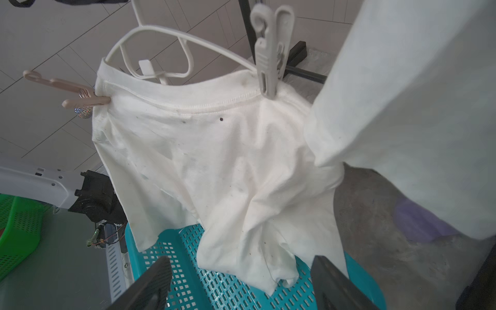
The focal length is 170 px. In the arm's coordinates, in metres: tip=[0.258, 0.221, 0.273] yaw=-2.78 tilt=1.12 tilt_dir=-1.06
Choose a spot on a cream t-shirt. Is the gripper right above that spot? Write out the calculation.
Cream t-shirt: pixel (214, 161)
Where the gripper would land: (286, 288)
Error right in the image ≈ -0.056 m
Error up in the image ≈ 0.120 m
Image right, in the arm's axes = (cos(yaw), sin(yaw)) = (cos(-2.78), sin(-2.78)) = (-0.935, -0.354)
Image up, in the arm's axes = (-sin(yaw), cos(yaw)) = (0.354, -0.935)
Move = error right × image right + error up × image up = -0.056 × (-0.935, -0.354) + 0.120 × (0.354, -0.935) = (0.095, -0.092) m
Target = tip + move = (0.258, 0.221) + (0.095, -0.092) = (0.353, 0.129) m
Distance to move = √(0.095² + (-0.092)²) = 0.132 m
Lined up (within 0.02 m)? 0.132 ≥ 0.02, so no
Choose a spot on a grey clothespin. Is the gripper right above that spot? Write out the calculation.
Grey clothespin: pixel (269, 53)
Where the gripper would land: (286, 288)
Error right in the image ≈ 0.033 m, after correcting for the viewing angle (in raw pixels, the point is left of the landing spot)
Error up in the image ≈ 0.119 m
Image right, in the arm's axes = (cos(yaw), sin(yaw)) = (cos(-2.78), sin(-2.78)) = (-0.935, -0.354)
Image up, in the arm's axes = (-sin(yaw), cos(yaw)) = (0.354, -0.935)
Move = error right × image right + error up × image up = 0.033 × (-0.935, -0.354) + 0.119 × (0.354, -0.935) = (0.011, -0.123) m
Target = tip + move = (0.258, 0.221) + (0.011, -0.123) = (0.269, 0.098) m
Distance to move = √(0.011² + (-0.123)²) = 0.123 m
Lined up (within 0.02 m)? 0.123 ≥ 0.02, so no
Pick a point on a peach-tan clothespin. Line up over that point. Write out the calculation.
Peach-tan clothespin: pixel (87, 102)
Where the gripper would land: (286, 288)
Error right in the image ≈ -0.209 m
Error up in the image ≈ 0.185 m
Image right, in the arm's axes = (cos(yaw), sin(yaw)) = (cos(-2.78), sin(-2.78)) = (-0.935, -0.354)
Image up, in the arm's axes = (-sin(yaw), cos(yaw)) = (0.354, -0.935)
Move = error right × image right + error up × image up = -0.209 × (-0.935, -0.354) + 0.185 × (0.354, -0.935) = (0.261, -0.099) m
Target = tip + move = (0.258, 0.221) + (0.261, -0.099) = (0.519, 0.122) m
Distance to move = √(0.261² + (-0.099)²) = 0.279 m
Lined up already (within 0.02 m)? 0.279 ≥ 0.02, so no
